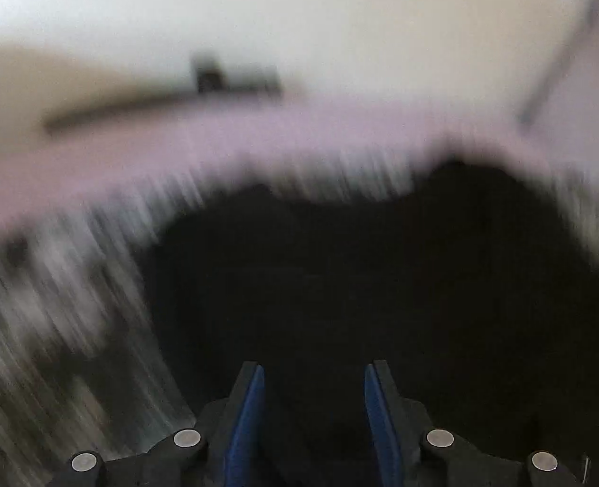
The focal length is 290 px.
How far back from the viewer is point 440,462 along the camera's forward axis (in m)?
0.057

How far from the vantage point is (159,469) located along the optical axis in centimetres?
5.5

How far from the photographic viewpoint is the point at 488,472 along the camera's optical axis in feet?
0.160

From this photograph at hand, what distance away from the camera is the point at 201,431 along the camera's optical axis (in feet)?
0.239

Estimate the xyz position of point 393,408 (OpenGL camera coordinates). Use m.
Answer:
(0.029, -0.052, -0.080)

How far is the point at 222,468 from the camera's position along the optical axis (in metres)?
0.060

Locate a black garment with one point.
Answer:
[389,279]

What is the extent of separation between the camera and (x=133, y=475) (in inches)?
2.03

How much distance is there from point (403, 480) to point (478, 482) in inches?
0.78

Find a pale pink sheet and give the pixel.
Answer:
[271, 146]

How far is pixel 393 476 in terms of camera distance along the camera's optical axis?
2.30 inches

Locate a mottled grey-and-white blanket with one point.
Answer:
(33, 312)

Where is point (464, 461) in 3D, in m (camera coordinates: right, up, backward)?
(0.043, -0.057, -0.054)

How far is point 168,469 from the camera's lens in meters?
0.056
